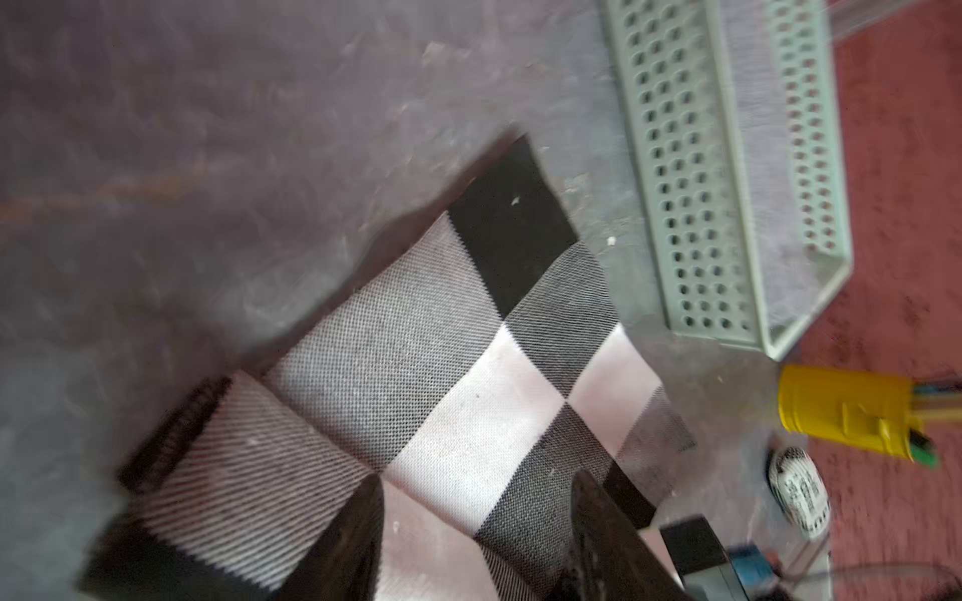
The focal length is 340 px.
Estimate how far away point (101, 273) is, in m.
0.133
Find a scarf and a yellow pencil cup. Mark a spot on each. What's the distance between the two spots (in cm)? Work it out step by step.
Scarf: at (442, 389), depth ≈ 20.1 cm
Yellow pencil cup: at (843, 411), depth ≈ 42.1 cm
Difference in the image plane ≈ 48.6 cm
Depth difference = 42.1 - 20.1 = 22.0 cm
Straight-line distance = √(difference in the image plane² + depth difference²) = √(48.6² + 22.0²) = 53.3 cm
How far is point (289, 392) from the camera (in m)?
0.164
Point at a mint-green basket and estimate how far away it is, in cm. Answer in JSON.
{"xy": [677, 181], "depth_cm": 28.7}
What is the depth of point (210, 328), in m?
0.150
